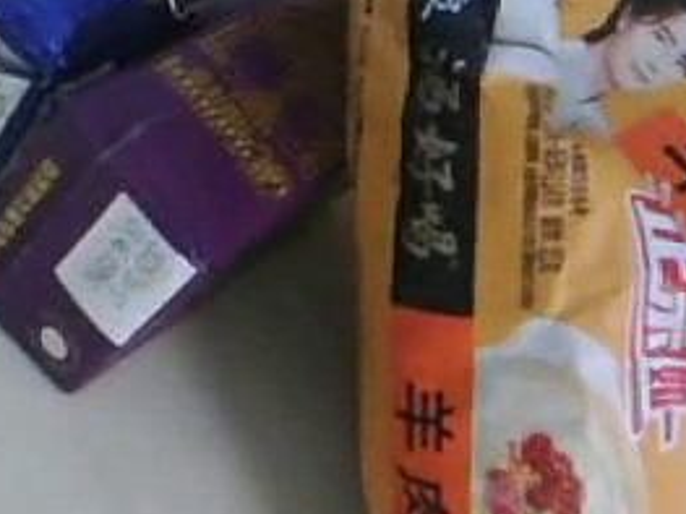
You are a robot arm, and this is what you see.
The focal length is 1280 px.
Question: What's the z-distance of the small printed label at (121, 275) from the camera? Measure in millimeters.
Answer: 195

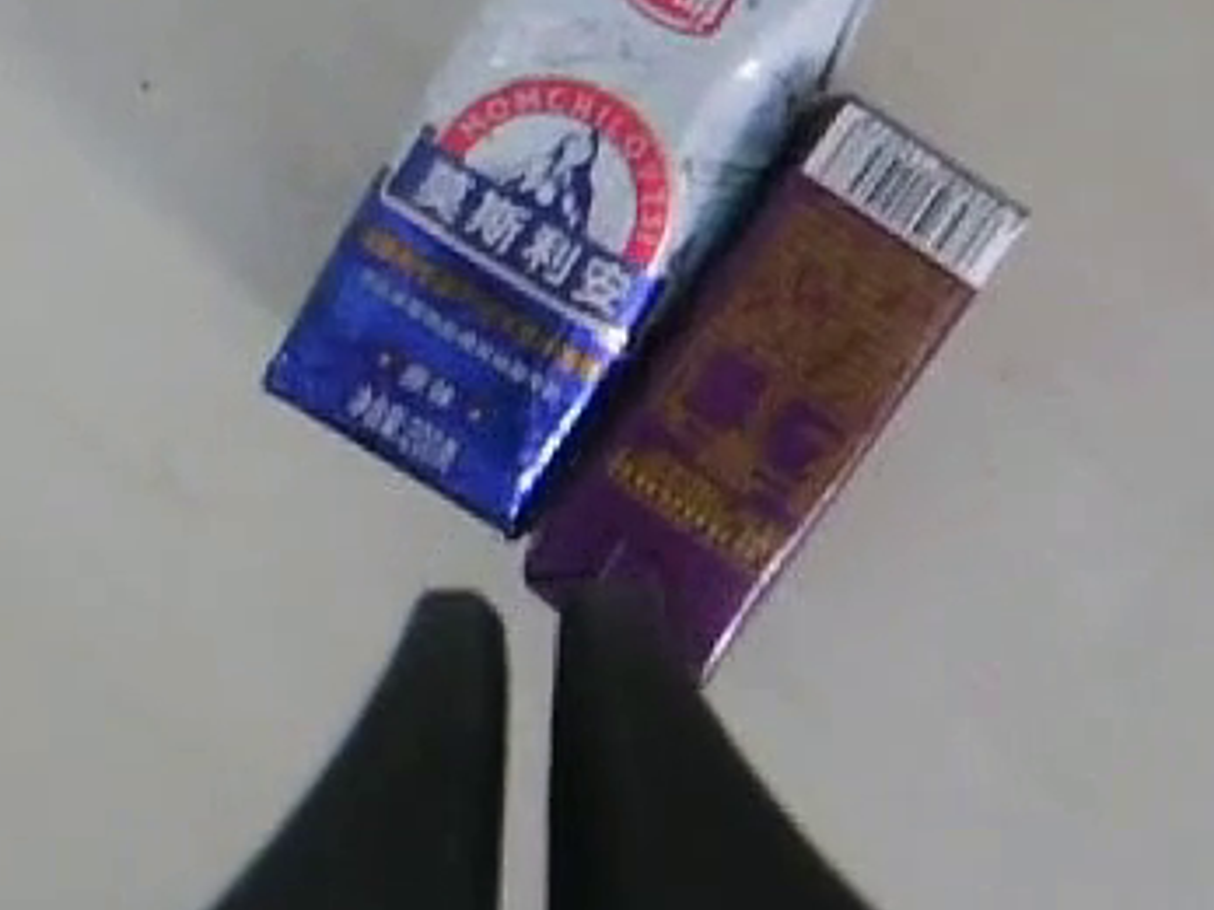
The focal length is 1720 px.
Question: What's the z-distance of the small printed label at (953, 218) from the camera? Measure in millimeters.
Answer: 245

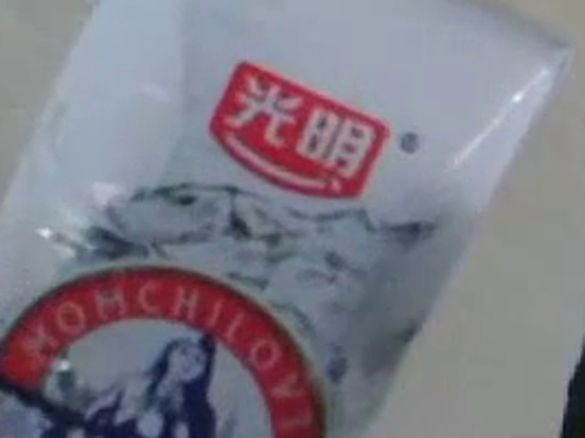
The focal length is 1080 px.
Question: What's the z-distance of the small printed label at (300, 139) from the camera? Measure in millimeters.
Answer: 111

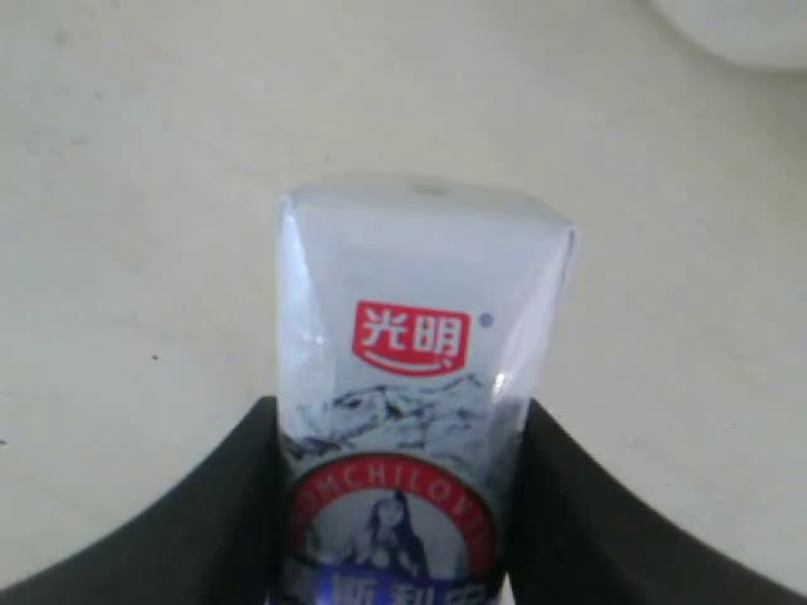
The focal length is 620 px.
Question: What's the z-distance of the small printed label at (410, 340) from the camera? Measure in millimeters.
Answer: 88

